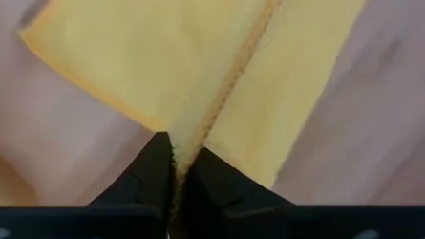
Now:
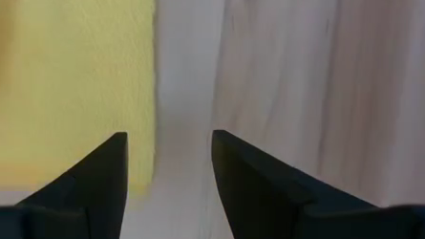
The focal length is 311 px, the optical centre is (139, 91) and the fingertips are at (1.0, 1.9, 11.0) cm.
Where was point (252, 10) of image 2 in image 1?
[380, 72]
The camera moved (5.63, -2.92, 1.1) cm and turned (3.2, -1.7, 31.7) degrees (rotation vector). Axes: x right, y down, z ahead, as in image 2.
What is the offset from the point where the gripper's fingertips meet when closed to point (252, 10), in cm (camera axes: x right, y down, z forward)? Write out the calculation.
In image 1: (380, 72)
Lens distortion: small
Without the rotation = (380, 72) rotated by (-3.2, 1.7, -31.7) degrees = (349, -39)
Disparity in x = 349 − 252 = 97 px
Pixels from centre = 349 − 139 = 210 px
Depth = (focal length × move right − pixels from centre × move ahead) / disparity = (311 × 5.63 − 210 × 1.1) / 97 = (1750.93 − 231) / 97 = 1519.93 / 97 = 15.7 cm
Right of the camera = (x − centre x) × depth / focal length = (252 − 139) × 15.7 / 311 = 5.7 cm
Down from the camera = (y − centre y) × depth / focal length = (10 − 91) × 15.7 / 311 = -4.1 cm
Offset = (right, down, depth) − fingertips = (5.7, -4.1, 15.7) − (1.0, 1.9, 11.0) = (4.7, -6.0, 4.7) cm
Between the fingers? no
